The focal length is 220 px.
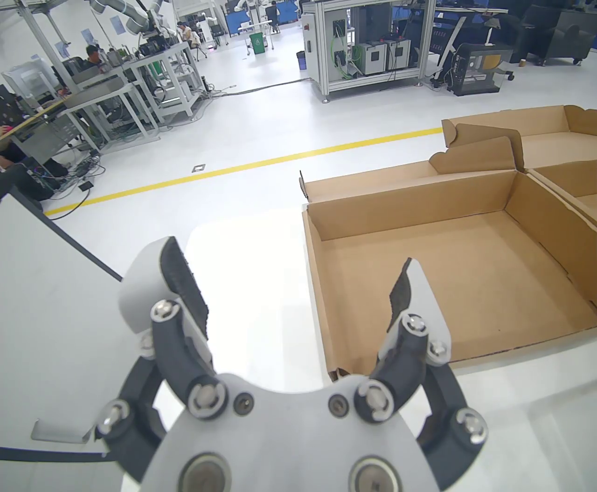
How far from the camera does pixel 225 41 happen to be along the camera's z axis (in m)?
5.460

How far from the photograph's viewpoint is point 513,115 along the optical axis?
1.450 feet

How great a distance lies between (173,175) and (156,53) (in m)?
1.765

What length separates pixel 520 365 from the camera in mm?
209

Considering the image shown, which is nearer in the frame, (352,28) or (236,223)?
(236,223)

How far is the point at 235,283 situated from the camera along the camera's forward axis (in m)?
0.346

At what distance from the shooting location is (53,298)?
15.24 inches

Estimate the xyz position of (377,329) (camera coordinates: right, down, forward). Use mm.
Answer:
(100, 94, 257)

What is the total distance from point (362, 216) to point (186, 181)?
6.947 ft

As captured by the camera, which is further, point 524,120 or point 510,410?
point 524,120

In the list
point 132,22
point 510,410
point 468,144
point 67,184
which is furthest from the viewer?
point 67,184

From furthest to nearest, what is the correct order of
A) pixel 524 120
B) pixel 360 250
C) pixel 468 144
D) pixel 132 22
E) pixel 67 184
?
pixel 67 184 > pixel 132 22 > pixel 524 120 > pixel 468 144 > pixel 360 250

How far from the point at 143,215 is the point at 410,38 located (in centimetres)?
347.8

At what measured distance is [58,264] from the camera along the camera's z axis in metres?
0.406

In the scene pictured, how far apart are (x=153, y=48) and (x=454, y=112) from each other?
3514 millimetres

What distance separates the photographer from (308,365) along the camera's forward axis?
25.3 centimetres

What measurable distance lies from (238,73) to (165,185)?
11.634 feet

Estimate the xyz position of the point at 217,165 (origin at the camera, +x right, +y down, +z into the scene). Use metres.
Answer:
(-0.716, -0.805, 2.131)

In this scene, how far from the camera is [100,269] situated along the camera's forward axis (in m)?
0.500

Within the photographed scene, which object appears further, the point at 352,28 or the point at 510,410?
the point at 352,28

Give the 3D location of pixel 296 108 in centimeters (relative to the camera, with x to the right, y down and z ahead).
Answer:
(6.1, -172.9, 269.5)

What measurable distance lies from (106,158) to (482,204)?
3967 millimetres

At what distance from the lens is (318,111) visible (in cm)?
252.5
